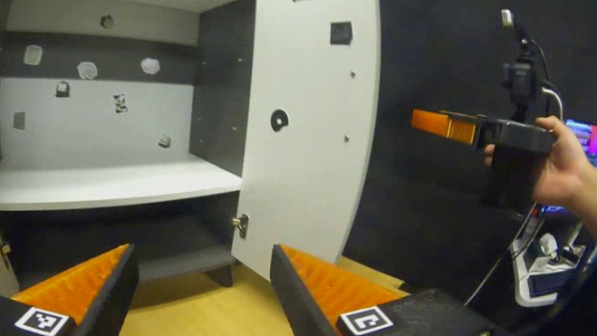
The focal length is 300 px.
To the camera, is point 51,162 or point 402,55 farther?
point 402,55

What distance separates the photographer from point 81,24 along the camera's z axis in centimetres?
41.6

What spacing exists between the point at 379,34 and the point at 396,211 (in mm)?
1324

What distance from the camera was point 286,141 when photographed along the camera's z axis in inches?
18.42

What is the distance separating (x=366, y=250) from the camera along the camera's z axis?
1473 millimetres

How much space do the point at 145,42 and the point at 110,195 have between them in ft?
1.409

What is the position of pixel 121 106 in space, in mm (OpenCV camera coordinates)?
(-402, -156, 560)

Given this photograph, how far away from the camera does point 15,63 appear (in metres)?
0.335

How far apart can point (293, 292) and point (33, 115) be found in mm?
641

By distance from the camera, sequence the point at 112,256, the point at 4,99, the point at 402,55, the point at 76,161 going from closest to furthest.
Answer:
the point at 112,256
the point at 4,99
the point at 76,161
the point at 402,55

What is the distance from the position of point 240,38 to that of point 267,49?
10.5cm

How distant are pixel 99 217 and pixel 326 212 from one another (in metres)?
0.534

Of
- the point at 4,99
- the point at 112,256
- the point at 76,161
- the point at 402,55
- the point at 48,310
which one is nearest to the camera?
the point at 48,310

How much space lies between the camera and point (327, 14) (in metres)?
0.379

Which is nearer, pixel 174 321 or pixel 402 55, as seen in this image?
pixel 174 321

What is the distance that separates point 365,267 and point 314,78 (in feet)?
2.162

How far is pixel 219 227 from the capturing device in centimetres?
63.4

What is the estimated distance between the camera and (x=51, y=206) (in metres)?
0.298

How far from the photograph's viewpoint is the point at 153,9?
524mm

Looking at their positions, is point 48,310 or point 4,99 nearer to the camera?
point 48,310

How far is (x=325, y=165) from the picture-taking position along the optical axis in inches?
16.66

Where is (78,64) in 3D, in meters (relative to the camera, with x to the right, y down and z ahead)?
(-0.459, -0.245, 0.446)

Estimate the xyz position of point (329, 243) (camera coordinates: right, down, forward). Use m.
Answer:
(0.052, 0.128, 0.426)
